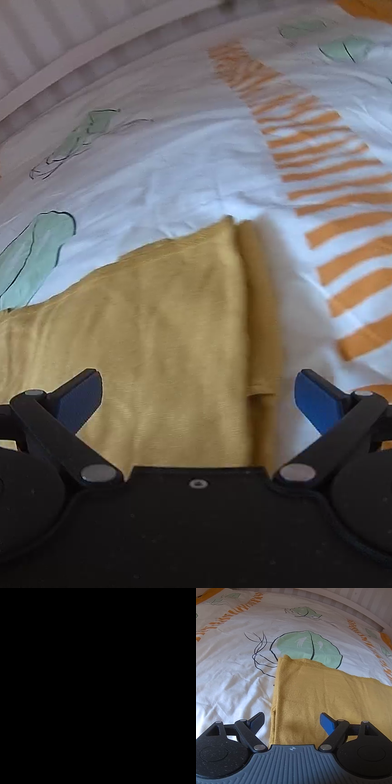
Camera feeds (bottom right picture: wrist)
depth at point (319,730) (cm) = 17.6
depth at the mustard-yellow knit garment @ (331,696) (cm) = 22.0
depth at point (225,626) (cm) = 34.2
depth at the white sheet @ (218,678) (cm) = 19.5
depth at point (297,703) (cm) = 20.0
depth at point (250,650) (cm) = 28.2
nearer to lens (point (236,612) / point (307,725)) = point (307,725)
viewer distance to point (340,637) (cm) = 47.9
